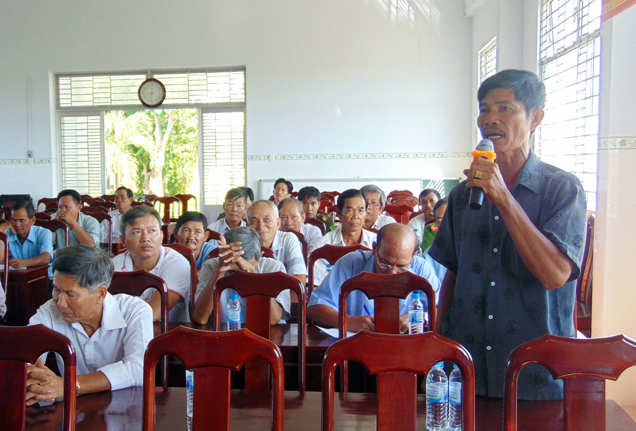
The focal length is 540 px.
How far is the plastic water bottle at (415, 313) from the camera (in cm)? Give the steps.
Edge pixels: (415, 291), (416, 334)
Physical size ≈ 18.1 cm
Apparent size = sqrt((416 - 415)^2 + (334 - 291)^2) = 43 px
Distance from the camera = focal length * physical size / apparent size = 540 * 18.1 / 43 = 227.3 cm
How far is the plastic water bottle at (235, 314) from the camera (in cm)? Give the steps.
Edge pixels: (234, 293), (234, 330)
Physical size ≈ 16.7 cm
Apparent size = 330 - 293 = 37 px
Distance from the camera = focal length * physical size / apparent size = 540 * 16.7 / 37 = 243.7 cm
